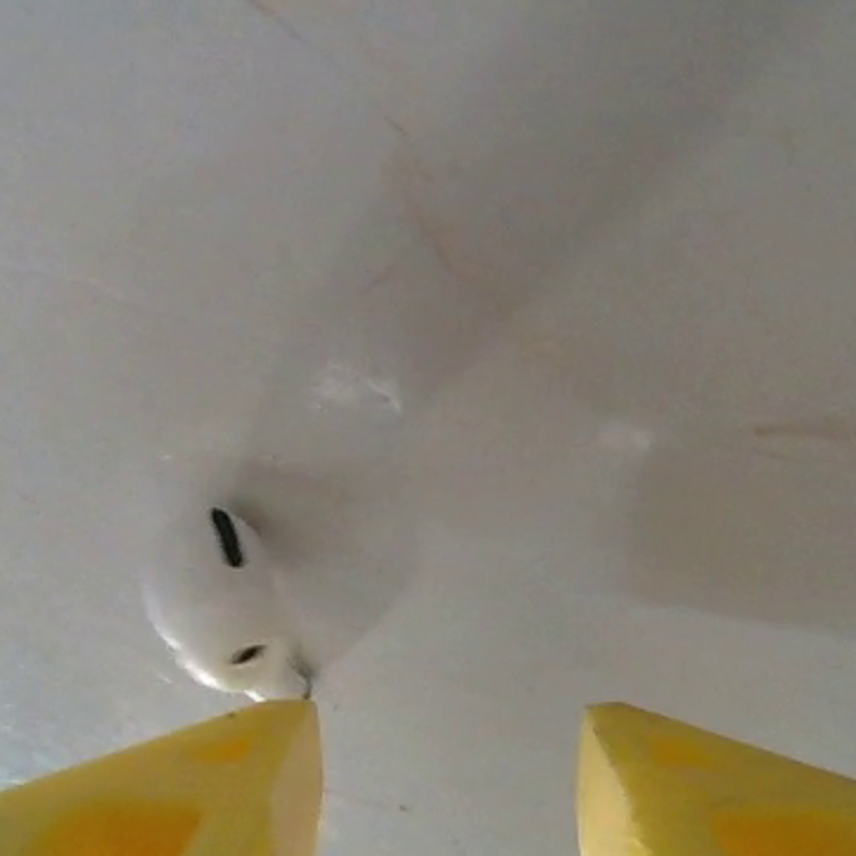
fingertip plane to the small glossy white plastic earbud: 1.1 inches
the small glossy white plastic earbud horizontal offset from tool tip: 1.0 inches left
